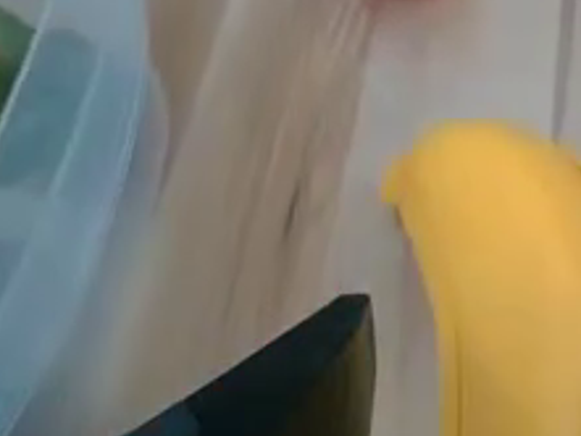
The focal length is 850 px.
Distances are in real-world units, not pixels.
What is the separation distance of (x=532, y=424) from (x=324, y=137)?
9.4cm

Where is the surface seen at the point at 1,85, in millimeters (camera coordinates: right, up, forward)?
(-56, 27, 183)

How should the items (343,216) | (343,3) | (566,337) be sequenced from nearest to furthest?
1. (566,337)
2. (343,216)
3. (343,3)

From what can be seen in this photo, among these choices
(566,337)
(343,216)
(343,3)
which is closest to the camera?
(566,337)

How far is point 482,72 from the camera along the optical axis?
7.03 inches

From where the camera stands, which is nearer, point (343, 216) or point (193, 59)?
point (343, 216)

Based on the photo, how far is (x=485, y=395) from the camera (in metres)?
0.12

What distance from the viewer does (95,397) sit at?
0.18 meters

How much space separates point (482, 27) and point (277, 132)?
2.03 inches

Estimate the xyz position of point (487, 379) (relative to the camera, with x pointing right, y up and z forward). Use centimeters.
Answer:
(2.7, -2.2, 11.5)

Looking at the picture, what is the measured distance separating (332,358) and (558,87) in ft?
0.34

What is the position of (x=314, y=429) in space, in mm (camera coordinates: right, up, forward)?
(3, -20, 82)

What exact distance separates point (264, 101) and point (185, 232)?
0.04m

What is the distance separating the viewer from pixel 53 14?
0.16m

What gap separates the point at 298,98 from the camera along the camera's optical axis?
19.7cm

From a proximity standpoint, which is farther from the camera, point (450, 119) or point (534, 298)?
point (450, 119)

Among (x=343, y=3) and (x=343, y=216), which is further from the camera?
(x=343, y=3)

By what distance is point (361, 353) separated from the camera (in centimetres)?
9.7

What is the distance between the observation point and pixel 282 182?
0.614 ft

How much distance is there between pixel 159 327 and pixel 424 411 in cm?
6.1

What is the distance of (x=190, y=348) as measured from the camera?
17.6 cm

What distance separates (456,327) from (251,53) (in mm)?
110

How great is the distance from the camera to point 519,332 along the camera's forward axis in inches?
4.52
